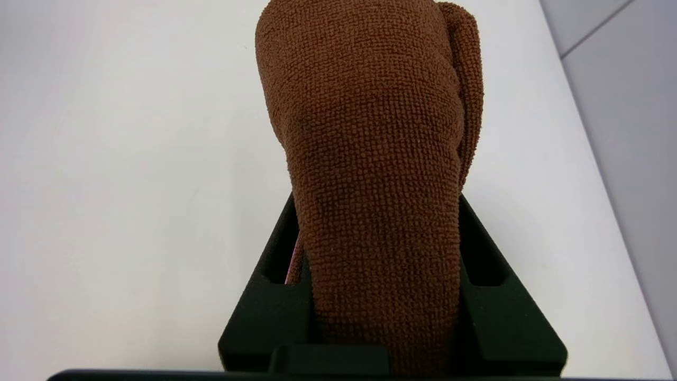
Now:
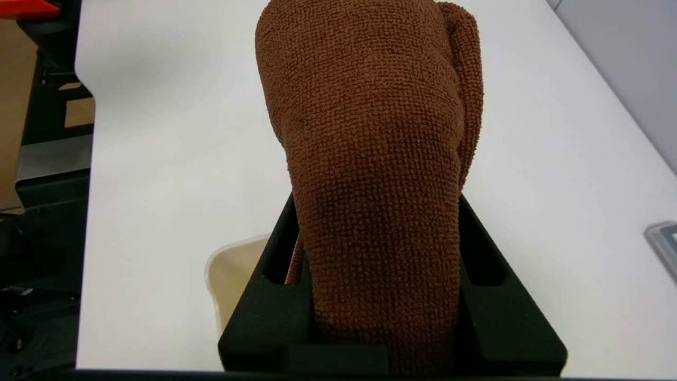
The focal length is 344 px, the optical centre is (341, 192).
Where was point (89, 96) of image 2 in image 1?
out of view
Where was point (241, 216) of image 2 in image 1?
[29, 339]
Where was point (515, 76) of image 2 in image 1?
[499, 149]
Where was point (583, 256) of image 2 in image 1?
out of view
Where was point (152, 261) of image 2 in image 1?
out of view
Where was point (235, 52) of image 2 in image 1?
[95, 38]
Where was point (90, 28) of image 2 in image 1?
out of view
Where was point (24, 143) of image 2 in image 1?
out of view
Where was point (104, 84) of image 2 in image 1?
out of view
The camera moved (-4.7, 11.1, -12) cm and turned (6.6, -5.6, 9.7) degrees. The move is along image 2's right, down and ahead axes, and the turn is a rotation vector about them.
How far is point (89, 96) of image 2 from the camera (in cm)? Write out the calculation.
In image 1: out of view, so can't triangulate
Depth by eye: about 50.4 cm
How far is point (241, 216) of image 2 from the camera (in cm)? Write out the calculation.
In image 1: (29, 339)
Lens distortion: small
With the camera's turn undone = (29, 339) rotated by (-6.6, 5.6, -9.7) degrees = (99, 423)
Disparity in y = 423 - 216 = 207 px
Pixels from centre = 423 - 192 = 231 px
Depth = (focal length * move down - pixels from centre * move ahead) / disparity = (344 * 11.1 - 231 * (-12)) / 207 = (3818.4 - (-2772)) / 207 = 6590.4 / 207 = 31.8 cm
